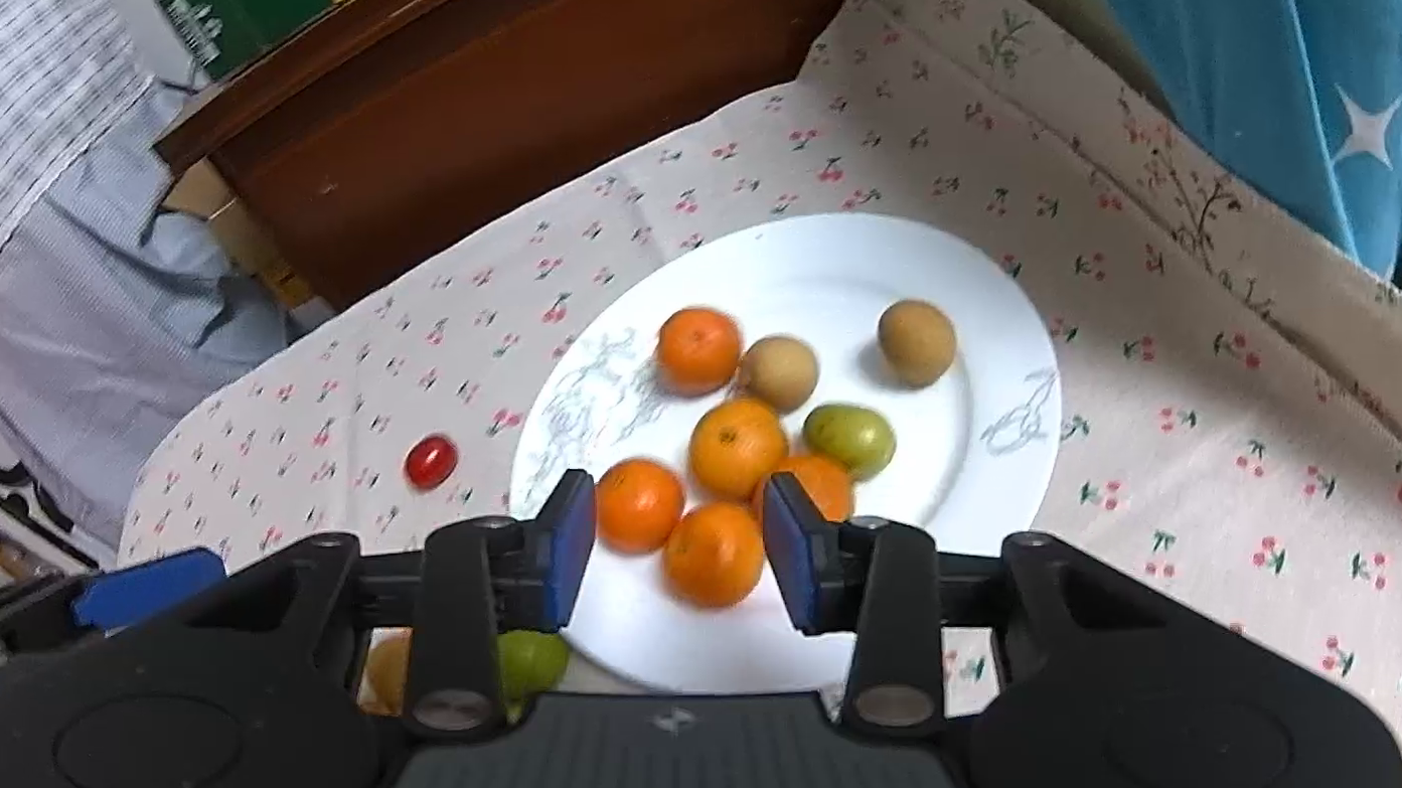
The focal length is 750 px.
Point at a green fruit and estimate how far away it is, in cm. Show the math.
Position in the image: (846, 433)
Opposite edges: (812, 410), (890, 460)
Apparent size = √((890 - 812)² + (460 - 410)²) = 93 px
True size ≈ 3.0 cm
Distance = focal length × true size / apparent size = 750 × 3.0 / 93 = 24.2 cm
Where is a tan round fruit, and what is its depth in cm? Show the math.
Position in the image: (914, 332)
Opposite edges: (891, 305), (943, 373)
Apparent size = √((943 - 891)² + (373 - 305)²) = 86 px
True size ≈ 3.0 cm
Distance = focal length × true size / apparent size = 750 × 3.0 / 86 = 26.2 cm
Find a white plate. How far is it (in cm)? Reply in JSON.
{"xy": [975, 437], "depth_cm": 22.7}
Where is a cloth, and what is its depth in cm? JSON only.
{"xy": [109, 314], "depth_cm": 55.6}
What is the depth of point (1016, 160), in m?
0.291
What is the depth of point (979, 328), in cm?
25.3
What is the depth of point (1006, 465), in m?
0.212
